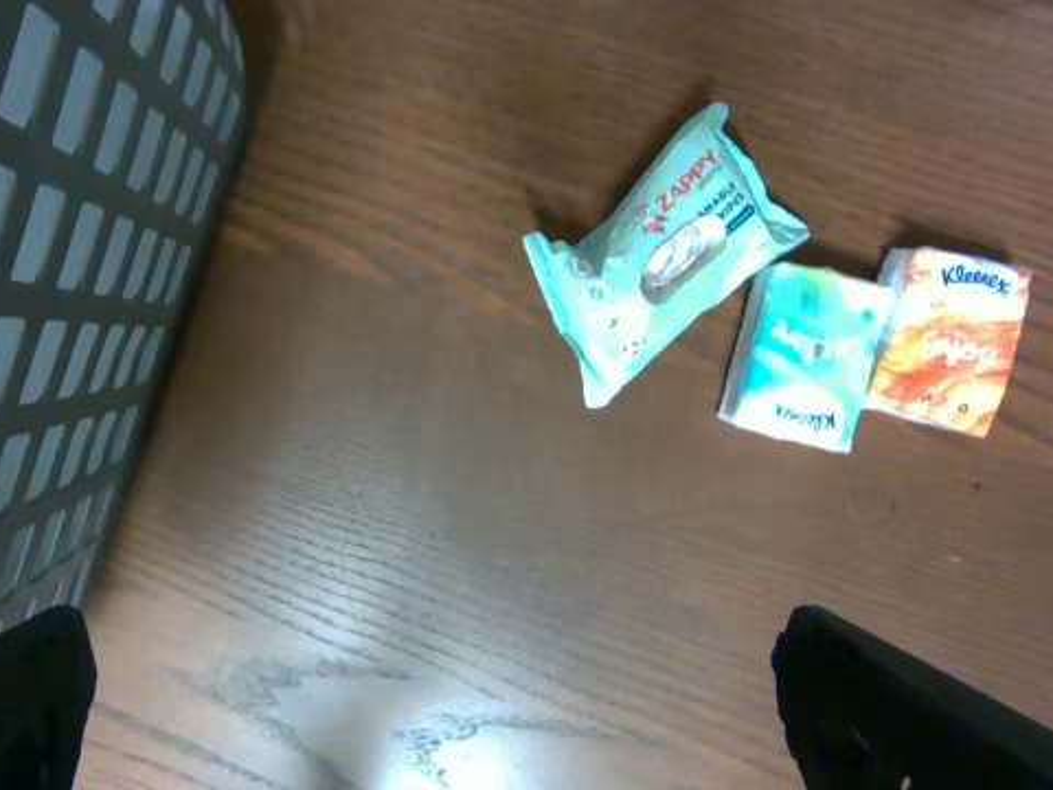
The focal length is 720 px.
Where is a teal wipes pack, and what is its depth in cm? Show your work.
Location: (696, 231)
Opposite edges: (557, 326), (761, 181)
Size in pixels = √((761 − 557)² + (326 − 181)²) = 250 px
Actual size ≈ 10.3 cm
Distance = focal length × actual size ÷ size in pixels = 720 × 10.3 ÷ 250 = 29.7 cm
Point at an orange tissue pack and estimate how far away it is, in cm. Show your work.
Location: (950, 347)
Opposite edges: (921, 421), (963, 255)
Size in pixels = √((963 − 921)² + (421 − 255)²) = 171 px
Actual size ≈ 7.1 cm
Distance = focal length × actual size ÷ size in pixels = 720 × 7.1 ÷ 171 = 29.9 cm
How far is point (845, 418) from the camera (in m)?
0.303
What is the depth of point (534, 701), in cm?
34.7
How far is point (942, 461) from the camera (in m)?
0.328
